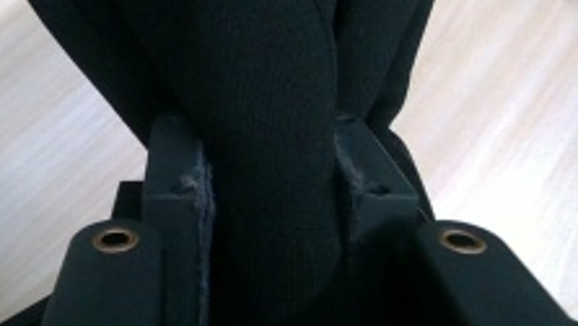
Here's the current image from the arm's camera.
Say the depth of the black fabric glove located at x=252, y=24.
A: 26.4 cm B: 4.5 cm C: 14.7 cm D: 8.1 cm
D: 8.1 cm
Say the depth of point x=462, y=234.
A: 7.9 cm B: 3.2 cm C: 5.1 cm
A: 7.9 cm
Say the depth of point x=353, y=109.
A: 4.4 cm B: 11.3 cm C: 2.7 cm D: 7.0 cm
B: 11.3 cm
Say the depth of point x=128, y=275.
A: 10.5 cm B: 16.9 cm C: 27.2 cm D: 6.5 cm
D: 6.5 cm
Say the depth of point x=462, y=16.
A: 75.6 cm B: 163.8 cm C: 34.9 cm D: 16.1 cm
C: 34.9 cm
Say the depth of point x=14, y=109.
A: 15.3 cm B: 43.1 cm C: 25.6 cm D: 72.3 cm
C: 25.6 cm
